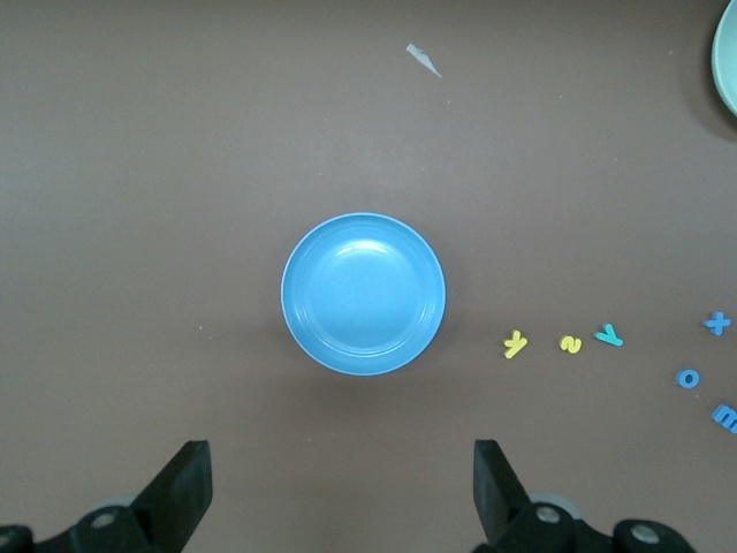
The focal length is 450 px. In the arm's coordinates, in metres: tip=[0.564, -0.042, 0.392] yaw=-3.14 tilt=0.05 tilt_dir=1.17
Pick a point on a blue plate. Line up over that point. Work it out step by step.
Blue plate: at (362, 282)
Spot straight below the gripper: (370, 288)
Gap right in the image ~ -0.010 m
Gap up in the image ~ 0.008 m
Image right, in the arm's axes = (cos(yaw), sin(yaw)) = (cos(-3.14), sin(-3.14)) = (-1.000, -0.002)
Image up, in the arm's axes = (-sin(yaw), cos(yaw)) = (0.002, -1.000)
Move = gap right * image right + gap up * image up = -0.010 * (-1.000, -0.002) + 0.008 * (0.002, -1.000) = (0.010, -0.008) m
New position = tip + move = (0.564, -0.042) + (0.010, -0.008) = (0.574, -0.050) m
Distance to move = sqrt(0.010**2 + (-0.008)**2) = 0.013 m
Lined up already (within 0.02 m)? 0.013 < 0.02, so yes
